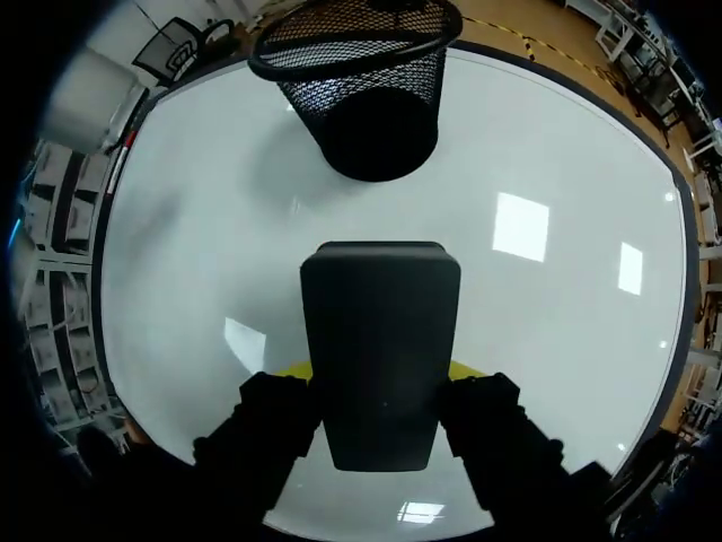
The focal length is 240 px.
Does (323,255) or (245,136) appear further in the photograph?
(245,136)

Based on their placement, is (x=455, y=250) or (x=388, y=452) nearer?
(x=388, y=452)

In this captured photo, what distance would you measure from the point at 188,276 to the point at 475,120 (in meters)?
0.267

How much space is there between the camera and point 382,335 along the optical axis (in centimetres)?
7.8

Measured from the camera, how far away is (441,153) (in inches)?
5.51

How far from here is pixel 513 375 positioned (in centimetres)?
12.7

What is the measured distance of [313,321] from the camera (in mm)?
78

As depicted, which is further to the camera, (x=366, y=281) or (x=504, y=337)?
(x=504, y=337)

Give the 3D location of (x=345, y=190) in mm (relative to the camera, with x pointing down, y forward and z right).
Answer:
(-53, 147, -19)

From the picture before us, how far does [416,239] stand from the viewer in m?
0.140

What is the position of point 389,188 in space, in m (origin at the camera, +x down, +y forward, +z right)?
(-0.052, 0.144, 0.009)

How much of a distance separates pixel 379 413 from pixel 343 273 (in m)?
0.060

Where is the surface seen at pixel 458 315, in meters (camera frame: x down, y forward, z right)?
(0.026, 0.134, 0.050)

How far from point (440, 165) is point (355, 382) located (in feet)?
0.439

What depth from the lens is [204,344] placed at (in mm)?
160

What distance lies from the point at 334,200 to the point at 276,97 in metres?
0.131

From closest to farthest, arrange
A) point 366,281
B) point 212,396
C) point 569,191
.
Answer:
point 366,281 < point 569,191 < point 212,396

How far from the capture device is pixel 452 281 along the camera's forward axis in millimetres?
74

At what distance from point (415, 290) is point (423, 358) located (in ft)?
0.085

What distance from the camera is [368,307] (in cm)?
7.6

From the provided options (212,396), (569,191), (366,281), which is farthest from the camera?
(212,396)

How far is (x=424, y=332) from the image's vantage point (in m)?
0.077

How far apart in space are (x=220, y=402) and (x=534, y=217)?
0.291 metres
